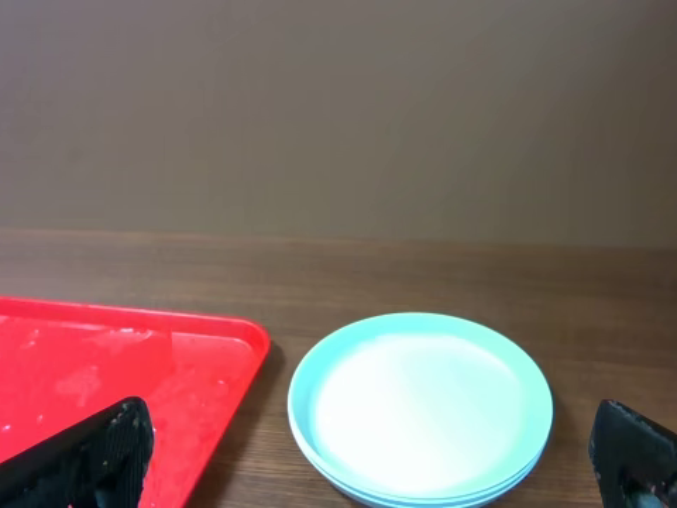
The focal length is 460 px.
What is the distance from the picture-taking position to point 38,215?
27.58 inches

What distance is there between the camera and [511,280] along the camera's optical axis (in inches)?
20.15

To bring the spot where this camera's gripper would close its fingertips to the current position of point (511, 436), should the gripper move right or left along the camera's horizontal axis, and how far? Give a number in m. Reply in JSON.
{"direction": "right", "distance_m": 0.109}

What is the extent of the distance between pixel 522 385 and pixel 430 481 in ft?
0.344

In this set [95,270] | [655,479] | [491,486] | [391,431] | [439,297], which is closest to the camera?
[655,479]

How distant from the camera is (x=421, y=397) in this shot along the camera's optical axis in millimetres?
341

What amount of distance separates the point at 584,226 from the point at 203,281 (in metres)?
0.484

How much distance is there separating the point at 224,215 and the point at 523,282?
40.6 centimetres

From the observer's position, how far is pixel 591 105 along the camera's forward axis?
1.697 feet

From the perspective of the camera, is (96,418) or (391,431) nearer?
(96,418)

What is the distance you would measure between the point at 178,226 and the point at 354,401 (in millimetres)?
435

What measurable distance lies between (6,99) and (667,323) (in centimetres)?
83.3

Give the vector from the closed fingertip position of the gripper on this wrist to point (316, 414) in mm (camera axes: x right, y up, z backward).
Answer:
(-22, -80, -234)

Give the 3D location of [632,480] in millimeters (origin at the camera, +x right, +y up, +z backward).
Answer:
(52, -40, -77)

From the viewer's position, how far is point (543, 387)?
12.38 inches

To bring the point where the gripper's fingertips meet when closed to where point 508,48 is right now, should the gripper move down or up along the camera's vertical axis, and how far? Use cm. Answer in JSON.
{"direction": "up", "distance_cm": 27.0}

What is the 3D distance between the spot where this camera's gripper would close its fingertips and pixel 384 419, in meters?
0.246

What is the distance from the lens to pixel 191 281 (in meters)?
0.540

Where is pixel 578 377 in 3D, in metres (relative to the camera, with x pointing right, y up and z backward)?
(0.200, -0.102, -0.365)

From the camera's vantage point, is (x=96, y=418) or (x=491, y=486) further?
(x=491, y=486)

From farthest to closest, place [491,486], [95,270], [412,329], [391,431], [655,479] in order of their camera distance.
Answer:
1. [95,270]
2. [412,329]
3. [391,431]
4. [491,486]
5. [655,479]

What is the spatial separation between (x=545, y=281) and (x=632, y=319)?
10.0cm

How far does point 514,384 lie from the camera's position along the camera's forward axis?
33.8 centimetres

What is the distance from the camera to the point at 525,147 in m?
0.549

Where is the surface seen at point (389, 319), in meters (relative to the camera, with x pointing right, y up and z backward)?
(0.046, -0.057, -0.399)

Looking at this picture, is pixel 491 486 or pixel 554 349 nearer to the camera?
pixel 491 486

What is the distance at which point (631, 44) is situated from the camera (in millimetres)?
485
